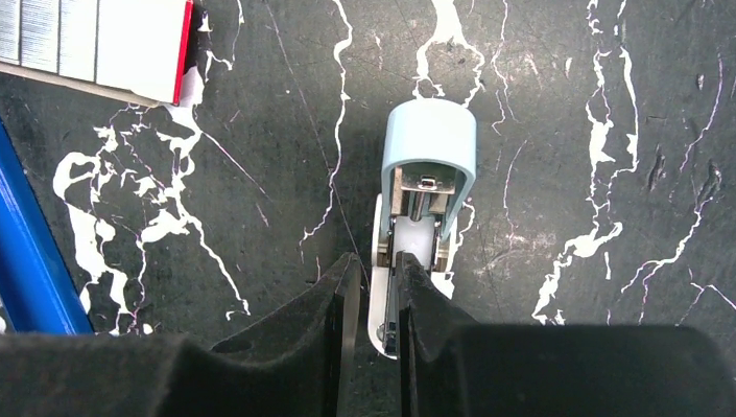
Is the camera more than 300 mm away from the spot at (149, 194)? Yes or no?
No.
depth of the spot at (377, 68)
Roughly 161 mm.
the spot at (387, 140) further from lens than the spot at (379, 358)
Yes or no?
No.
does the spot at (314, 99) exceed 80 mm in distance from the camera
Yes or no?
Yes.
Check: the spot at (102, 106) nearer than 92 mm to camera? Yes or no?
No.
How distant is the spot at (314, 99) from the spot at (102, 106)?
Roughly 79 mm.
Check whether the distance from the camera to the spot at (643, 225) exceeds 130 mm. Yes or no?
Yes.
